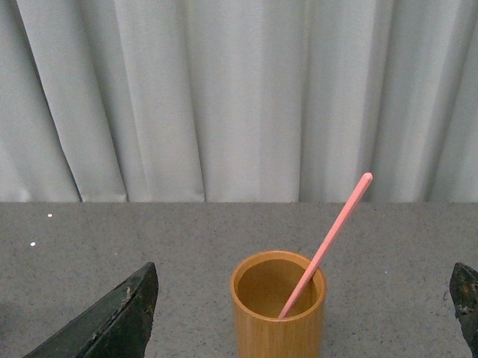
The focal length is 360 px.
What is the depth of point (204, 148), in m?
0.61
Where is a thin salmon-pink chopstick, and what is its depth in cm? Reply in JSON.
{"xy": [333, 234], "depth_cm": 30.0}
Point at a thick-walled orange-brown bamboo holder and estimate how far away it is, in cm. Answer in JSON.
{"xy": [278, 353], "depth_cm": 28.7}
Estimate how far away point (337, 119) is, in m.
0.58
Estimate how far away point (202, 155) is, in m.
0.62
